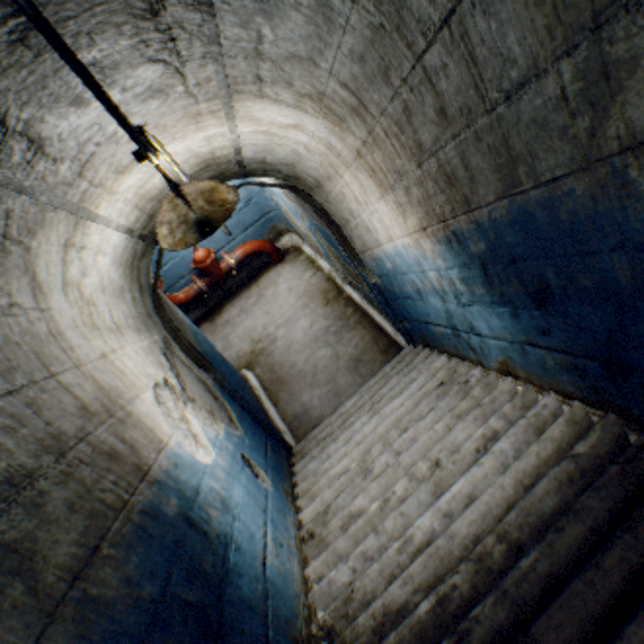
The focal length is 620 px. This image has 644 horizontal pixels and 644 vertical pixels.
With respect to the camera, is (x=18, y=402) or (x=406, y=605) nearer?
(x=18, y=402)

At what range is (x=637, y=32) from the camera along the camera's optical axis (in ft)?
3.47

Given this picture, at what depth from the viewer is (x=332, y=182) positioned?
432 cm

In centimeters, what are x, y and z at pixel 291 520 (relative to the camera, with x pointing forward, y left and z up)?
(472, 18, -131)

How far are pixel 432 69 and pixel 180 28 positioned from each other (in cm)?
86

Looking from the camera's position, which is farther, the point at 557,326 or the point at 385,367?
the point at 385,367

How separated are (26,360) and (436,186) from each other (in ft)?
5.68

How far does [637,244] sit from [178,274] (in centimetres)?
790

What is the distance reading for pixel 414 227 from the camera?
3439 mm

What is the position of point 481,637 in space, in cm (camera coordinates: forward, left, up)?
(247, -59, -111)

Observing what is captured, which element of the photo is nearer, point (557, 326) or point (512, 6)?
point (512, 6)

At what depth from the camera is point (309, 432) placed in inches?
279

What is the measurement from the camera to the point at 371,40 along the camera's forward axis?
1948mm

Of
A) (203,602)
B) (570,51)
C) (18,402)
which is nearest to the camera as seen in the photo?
(570,51)

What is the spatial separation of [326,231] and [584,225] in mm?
4796

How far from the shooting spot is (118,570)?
2.12 metres

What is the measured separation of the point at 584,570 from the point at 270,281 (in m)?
7.18

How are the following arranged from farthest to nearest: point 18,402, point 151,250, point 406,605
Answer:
point 151,250
point 406,605
point 18,402

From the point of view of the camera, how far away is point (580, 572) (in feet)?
7.42

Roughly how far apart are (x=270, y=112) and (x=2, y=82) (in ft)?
5.35

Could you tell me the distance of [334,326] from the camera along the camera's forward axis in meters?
7.88

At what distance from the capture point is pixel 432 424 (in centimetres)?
460

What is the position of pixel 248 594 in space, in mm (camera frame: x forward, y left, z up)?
(2977, 288, -1116)
